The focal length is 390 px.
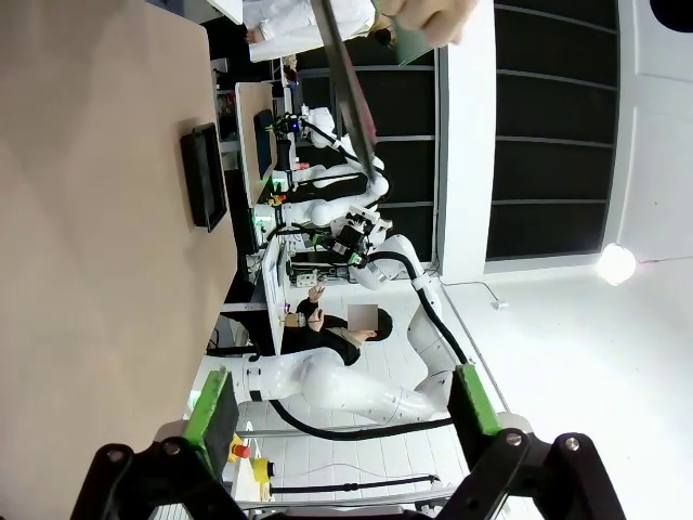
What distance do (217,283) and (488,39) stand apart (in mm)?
4752

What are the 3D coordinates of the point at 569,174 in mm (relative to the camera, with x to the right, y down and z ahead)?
(3334, -1363, 5126)

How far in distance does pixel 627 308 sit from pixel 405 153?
147.90 inches

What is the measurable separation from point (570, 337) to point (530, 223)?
2051 mm

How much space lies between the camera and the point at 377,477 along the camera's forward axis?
2856 millimetres

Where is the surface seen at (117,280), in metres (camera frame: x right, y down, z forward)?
(-0.260, 0.016, 0.394)

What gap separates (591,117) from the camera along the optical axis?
15.391 ft

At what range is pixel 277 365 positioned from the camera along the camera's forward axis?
93.7 centimetres

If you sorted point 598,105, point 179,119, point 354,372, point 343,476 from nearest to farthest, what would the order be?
point 179,119, point 354,372, point 343,476, point 598,105

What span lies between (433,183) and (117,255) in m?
5.138

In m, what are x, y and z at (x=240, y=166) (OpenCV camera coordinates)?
(-0.521, -0.492, 1.853)

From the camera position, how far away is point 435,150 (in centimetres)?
494.4

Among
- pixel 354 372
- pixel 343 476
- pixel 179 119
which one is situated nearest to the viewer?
pixel 179 119

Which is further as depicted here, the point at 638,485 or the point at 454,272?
the point at 454,272

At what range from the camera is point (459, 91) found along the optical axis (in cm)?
433.6

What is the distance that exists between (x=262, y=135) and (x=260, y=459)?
1.643 metres

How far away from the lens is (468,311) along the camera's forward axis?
15.672 ft

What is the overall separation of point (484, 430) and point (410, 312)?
16.155ft

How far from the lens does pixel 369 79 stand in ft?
14.950

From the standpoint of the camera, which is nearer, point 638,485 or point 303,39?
point 303,39

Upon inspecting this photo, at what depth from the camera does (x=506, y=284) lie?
528.7 centimetres

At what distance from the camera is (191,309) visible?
62.6 centimetres

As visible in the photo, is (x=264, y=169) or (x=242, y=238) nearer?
(x=242, y=238)
